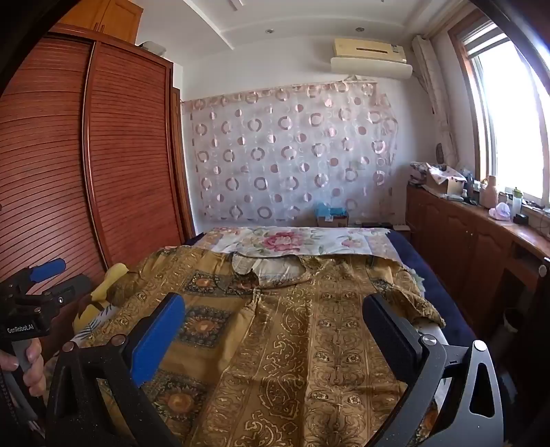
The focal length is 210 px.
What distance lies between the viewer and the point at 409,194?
1.71 metres

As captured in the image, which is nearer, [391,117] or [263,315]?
[263,315]

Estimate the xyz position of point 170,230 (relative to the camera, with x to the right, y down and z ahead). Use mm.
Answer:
(-630, -25, 1191)

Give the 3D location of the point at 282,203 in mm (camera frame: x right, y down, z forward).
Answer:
(74, -300, 2020)

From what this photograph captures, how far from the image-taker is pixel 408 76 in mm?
1274

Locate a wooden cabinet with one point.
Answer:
(464,237)

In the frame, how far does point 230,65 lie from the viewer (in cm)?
161.5

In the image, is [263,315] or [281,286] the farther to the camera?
[281,286]

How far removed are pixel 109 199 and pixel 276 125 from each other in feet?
5.07

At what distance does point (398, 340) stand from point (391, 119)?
83.49 inches

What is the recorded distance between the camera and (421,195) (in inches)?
58.20

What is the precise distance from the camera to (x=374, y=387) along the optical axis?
0.536 feet

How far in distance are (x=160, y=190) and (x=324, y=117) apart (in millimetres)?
1485

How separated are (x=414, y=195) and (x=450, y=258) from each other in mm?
736

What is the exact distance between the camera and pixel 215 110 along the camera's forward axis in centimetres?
178.7

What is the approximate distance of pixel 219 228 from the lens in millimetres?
1506

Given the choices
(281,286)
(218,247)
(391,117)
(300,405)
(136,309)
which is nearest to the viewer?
(300,405)

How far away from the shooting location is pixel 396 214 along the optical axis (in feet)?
6.05
